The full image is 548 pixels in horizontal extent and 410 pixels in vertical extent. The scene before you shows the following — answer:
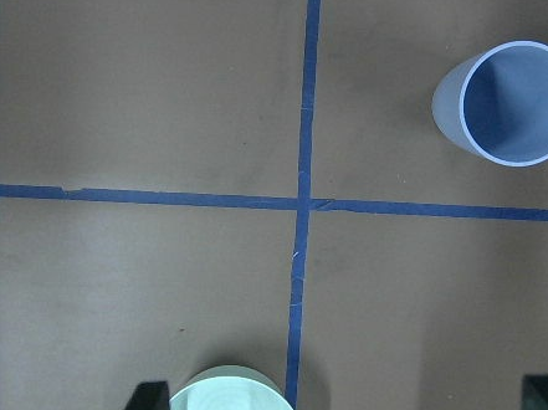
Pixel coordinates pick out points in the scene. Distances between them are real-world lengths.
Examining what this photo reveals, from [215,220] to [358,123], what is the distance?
0.138 m

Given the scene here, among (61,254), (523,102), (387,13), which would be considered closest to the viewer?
(523,102)

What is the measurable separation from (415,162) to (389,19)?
4.51 inches

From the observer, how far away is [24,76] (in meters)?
0.446

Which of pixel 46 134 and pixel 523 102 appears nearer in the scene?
pixel 523 102

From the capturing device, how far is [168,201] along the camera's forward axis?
464 millimetres

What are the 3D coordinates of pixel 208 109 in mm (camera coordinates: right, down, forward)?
(-51, -74, 452)

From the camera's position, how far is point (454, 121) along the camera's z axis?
0.383 metres

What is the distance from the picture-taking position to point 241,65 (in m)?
0.446

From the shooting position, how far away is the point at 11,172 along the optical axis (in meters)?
0.458

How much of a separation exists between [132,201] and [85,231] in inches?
1.76

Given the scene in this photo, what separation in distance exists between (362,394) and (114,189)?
0.267 meters

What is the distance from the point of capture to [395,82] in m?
0.451

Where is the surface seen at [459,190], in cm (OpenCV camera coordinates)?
(15.1, -1.2, 46.7)

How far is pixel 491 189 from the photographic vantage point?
46.7 cm

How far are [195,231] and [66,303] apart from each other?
0.120 m

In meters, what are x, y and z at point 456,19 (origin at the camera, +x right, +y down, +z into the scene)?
(0.143, -0.146, 0.443)

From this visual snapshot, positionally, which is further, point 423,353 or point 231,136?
point 423,353

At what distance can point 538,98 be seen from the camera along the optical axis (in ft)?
1.291

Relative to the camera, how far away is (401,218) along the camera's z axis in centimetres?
47.0

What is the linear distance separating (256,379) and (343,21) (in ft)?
0.936

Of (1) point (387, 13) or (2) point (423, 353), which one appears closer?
(1) point (387, 13)

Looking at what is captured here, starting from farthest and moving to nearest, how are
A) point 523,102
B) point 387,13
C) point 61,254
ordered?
point 61,254 > point 387,13 > point 523,102
